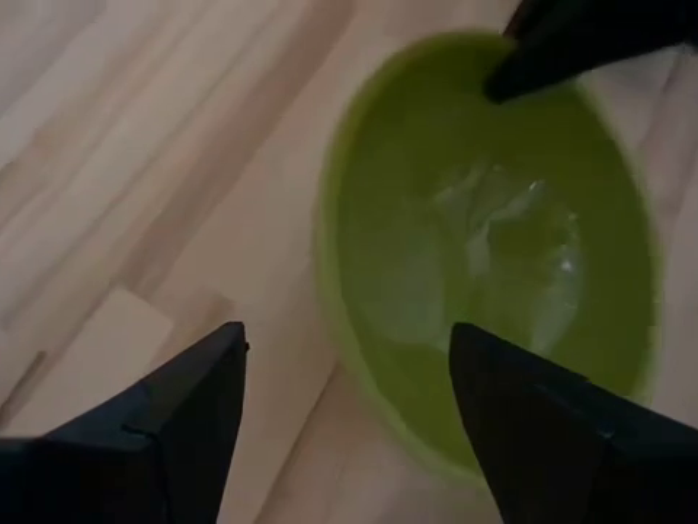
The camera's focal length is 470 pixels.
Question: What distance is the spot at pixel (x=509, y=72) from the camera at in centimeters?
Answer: 20.9

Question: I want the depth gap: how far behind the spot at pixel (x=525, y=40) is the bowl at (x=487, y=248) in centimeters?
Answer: 3.7

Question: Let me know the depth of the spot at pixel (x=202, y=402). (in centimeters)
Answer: 7.1

